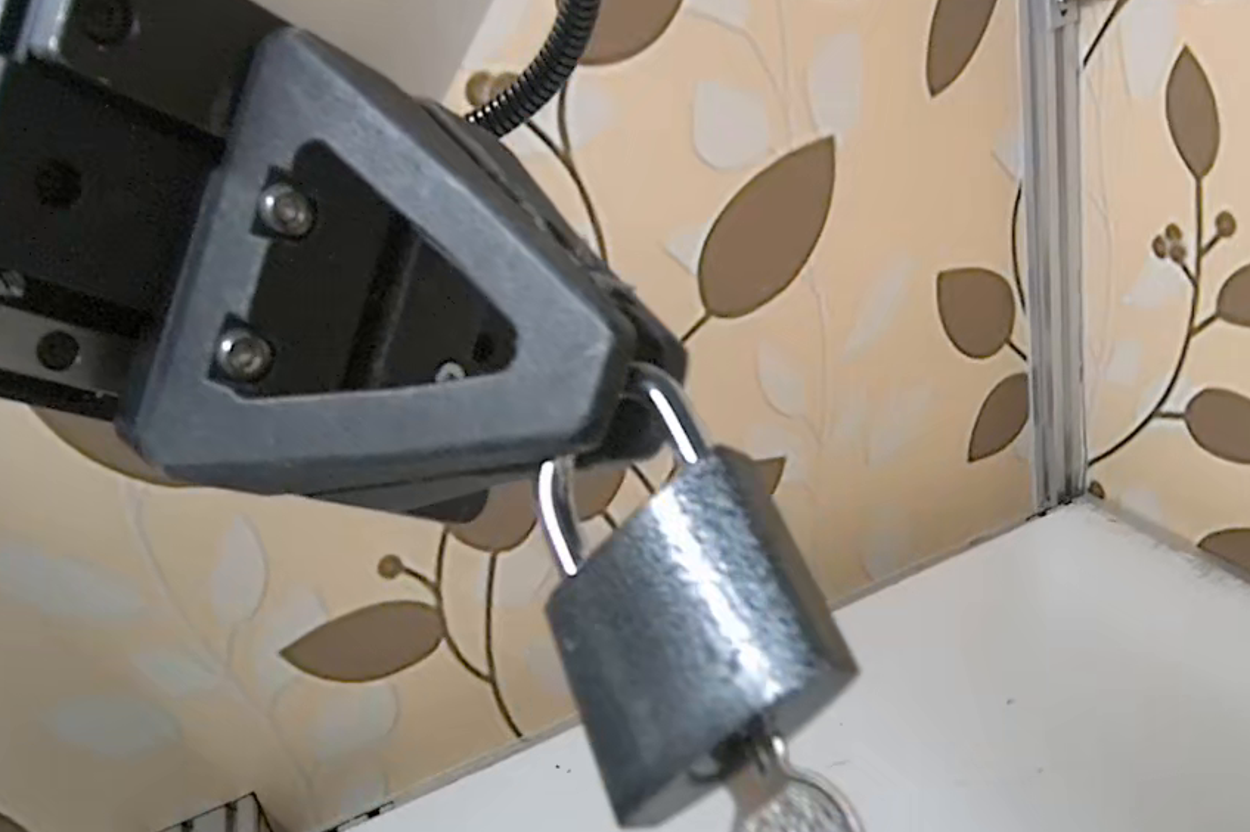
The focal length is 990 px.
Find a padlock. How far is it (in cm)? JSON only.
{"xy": [695, 632], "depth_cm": 10.8}
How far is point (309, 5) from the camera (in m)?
0.170
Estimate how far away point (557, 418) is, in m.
0.126
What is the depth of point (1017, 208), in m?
0.851
